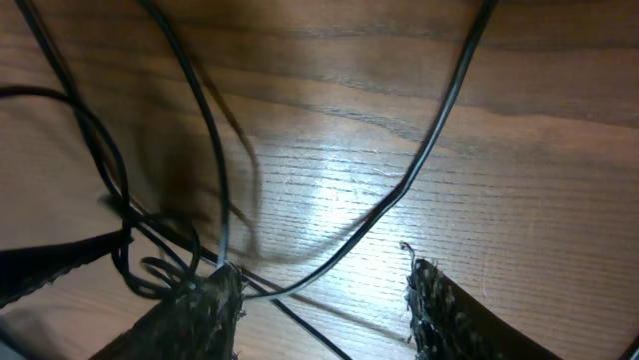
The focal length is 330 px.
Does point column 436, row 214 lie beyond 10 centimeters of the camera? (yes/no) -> Yes
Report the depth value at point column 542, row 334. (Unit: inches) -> About 7.1 inches
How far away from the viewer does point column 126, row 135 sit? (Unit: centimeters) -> About 20.3 centimeters
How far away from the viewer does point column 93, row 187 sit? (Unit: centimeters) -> About 23.1 centimeters
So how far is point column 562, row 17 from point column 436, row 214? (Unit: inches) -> About 3.8 inches
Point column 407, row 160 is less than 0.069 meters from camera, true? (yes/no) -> No
